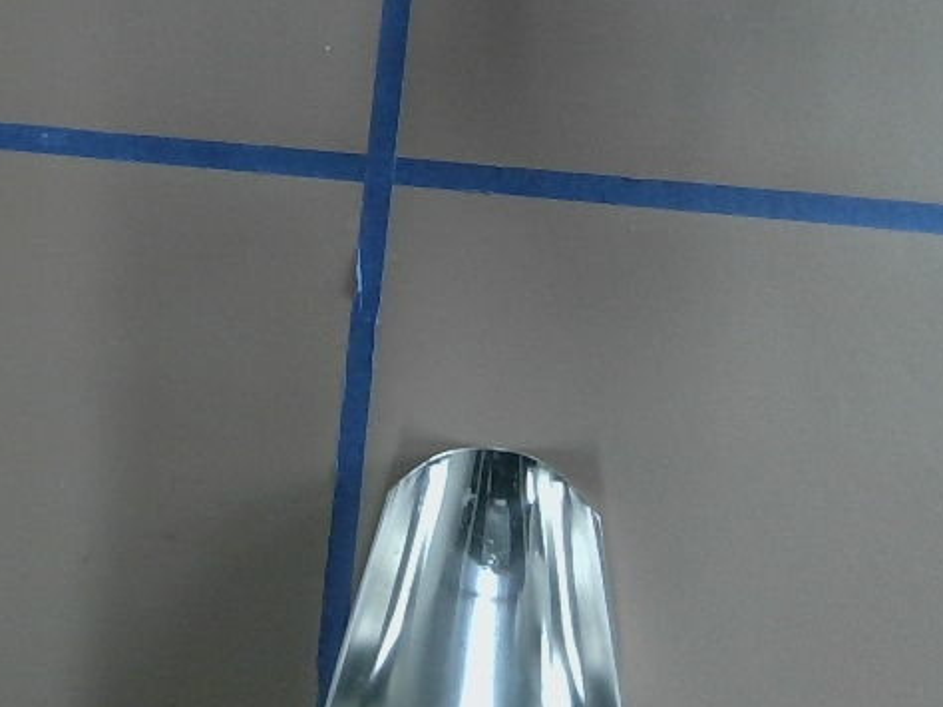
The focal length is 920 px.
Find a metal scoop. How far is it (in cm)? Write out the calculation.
Position in the image: (478, 648)
Edges: (357, 604), (609, 604)
Size in pixels = 609 - 357 = 252 px
True size ≈ 8.4 cm
Depth = focal length × true size / size in pixels = 920 × 8.4 / 252 = 30.7 cm
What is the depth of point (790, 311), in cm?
31.8
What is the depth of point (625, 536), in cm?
32.2
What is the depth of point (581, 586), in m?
0.30
